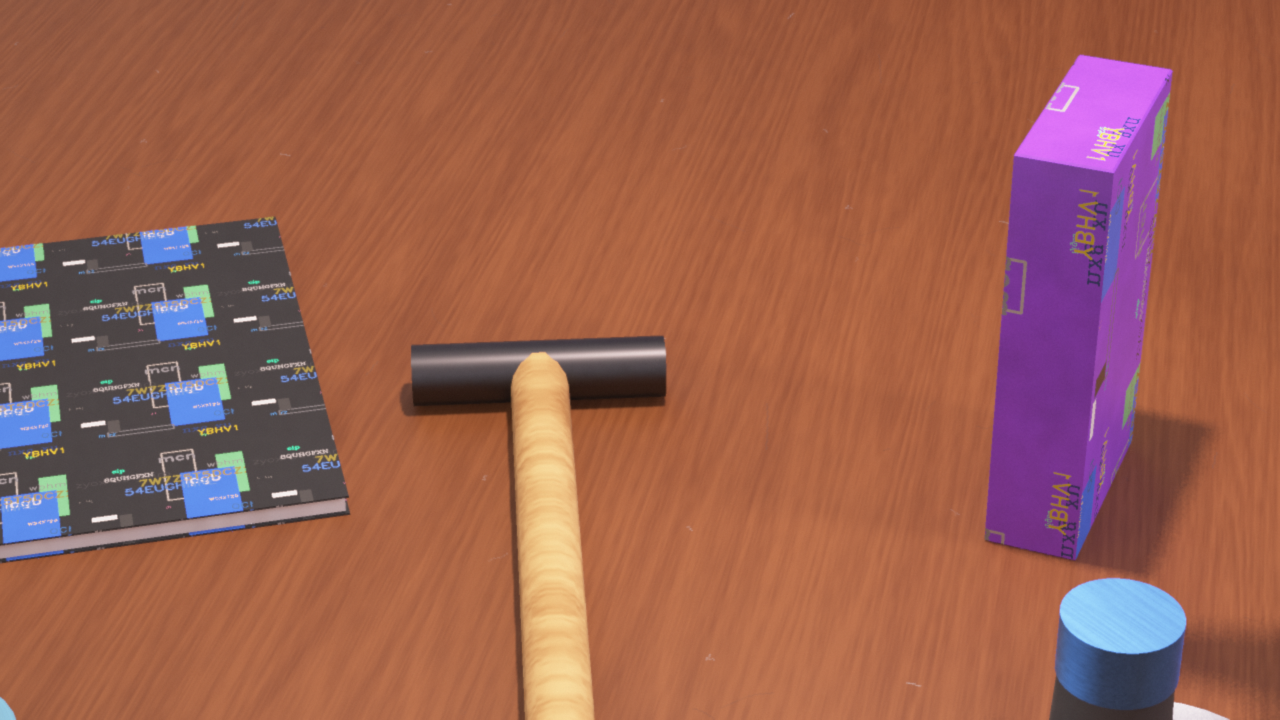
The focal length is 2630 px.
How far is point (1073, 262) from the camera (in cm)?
98.1
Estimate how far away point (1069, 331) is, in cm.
99.6
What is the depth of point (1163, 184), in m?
1.323
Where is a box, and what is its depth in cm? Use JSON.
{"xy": [1075, 302], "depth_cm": 98.9}
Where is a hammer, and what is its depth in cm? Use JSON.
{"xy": [545, 480], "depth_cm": 105.3}
